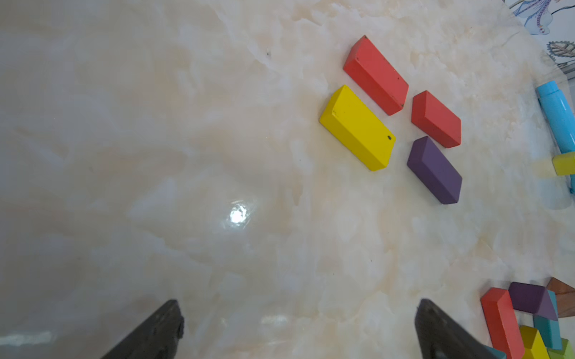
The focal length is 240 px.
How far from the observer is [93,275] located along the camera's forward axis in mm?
105

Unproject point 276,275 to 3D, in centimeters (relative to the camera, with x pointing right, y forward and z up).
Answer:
(-0.6, 14.1, -5.2)

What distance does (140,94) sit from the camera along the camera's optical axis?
0.408 ft

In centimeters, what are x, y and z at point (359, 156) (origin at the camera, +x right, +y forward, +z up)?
(5.6, 18.3, 1.7)

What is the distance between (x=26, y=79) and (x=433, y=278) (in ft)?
0.929

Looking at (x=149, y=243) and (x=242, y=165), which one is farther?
(x=242, y=165)

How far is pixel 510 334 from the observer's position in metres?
0.220

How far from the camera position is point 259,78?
15.7cm

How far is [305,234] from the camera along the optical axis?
0.154 m

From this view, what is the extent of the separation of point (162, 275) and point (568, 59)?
98.0cm

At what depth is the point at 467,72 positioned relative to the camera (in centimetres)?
30.5

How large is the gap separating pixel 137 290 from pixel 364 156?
15.6 centimetres

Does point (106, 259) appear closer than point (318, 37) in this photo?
Yes

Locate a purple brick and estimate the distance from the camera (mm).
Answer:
[434, 170], 207 mm

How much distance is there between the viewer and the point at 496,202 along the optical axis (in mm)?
282

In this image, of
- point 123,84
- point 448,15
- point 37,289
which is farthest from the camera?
point 448,15

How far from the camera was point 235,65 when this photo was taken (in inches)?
5.93

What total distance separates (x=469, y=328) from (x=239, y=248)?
0.233m
